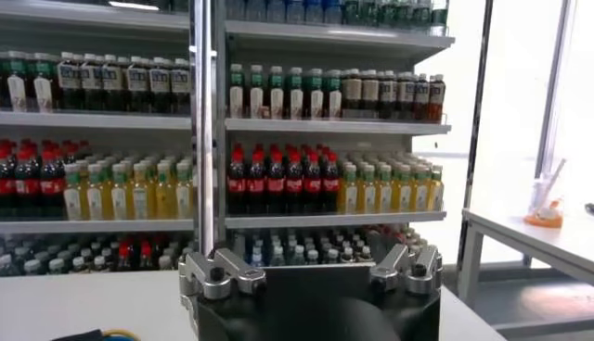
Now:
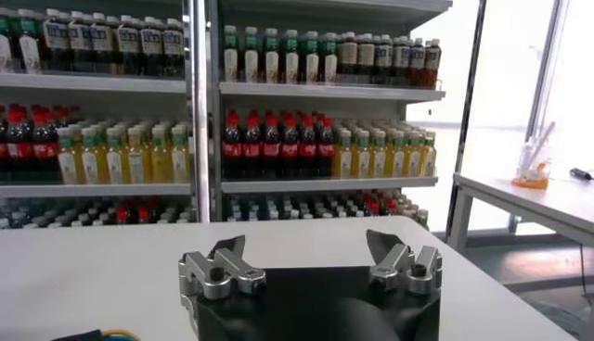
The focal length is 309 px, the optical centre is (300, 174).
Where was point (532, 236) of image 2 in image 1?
[548, 270]
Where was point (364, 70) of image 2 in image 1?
[369, 105]
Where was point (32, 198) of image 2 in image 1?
[36, 234]
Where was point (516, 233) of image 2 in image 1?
[531, 266]
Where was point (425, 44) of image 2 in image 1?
[429, 78]
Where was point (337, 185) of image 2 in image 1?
[342, 221]
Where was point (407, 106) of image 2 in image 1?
[413, 139]
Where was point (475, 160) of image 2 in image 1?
[485, 191]
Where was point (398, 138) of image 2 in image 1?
[404, 172]
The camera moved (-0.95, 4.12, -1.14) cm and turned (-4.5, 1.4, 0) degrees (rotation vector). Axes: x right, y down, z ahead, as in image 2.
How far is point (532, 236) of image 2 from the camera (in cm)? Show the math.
In image 1: (548, 270)
Lens distortion: small
Without the rotation = (548, 270) rotated by (4.5, -1.4, 0) degrees = (531, 242)
Parallax in y = 242 − 236 = 6 px, too small to triangulate
Estimated depth ≈ 230.8 cm
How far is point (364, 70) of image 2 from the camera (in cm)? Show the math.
In image 1: (369, 105)
Lens distortion: small
Without the rotation = (369, 105) rotated by (4.5, -1.4, 0) degrees = (362, 79)
Parallax in y = 79 − 70 = 9 px, too small to triangulate
Estimated depth ≈ 118.8 cm
